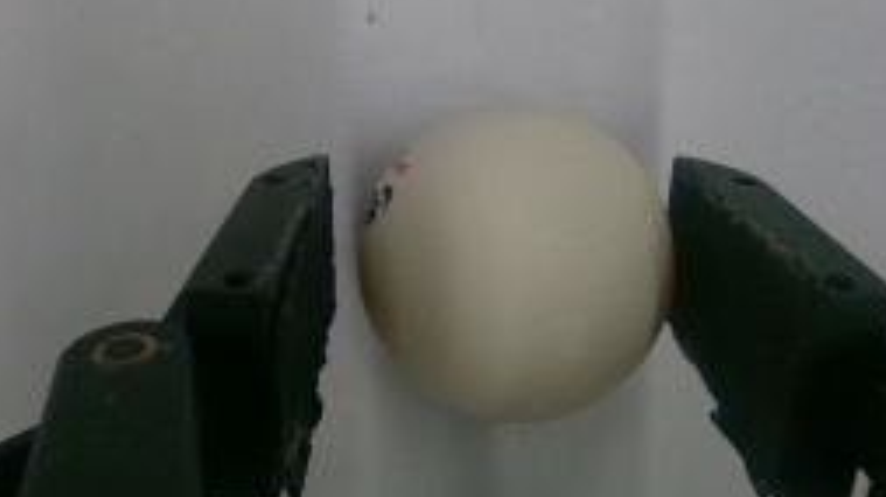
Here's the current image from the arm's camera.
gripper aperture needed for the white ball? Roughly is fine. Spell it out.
three centimetres
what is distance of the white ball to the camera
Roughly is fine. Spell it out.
eight centimetres
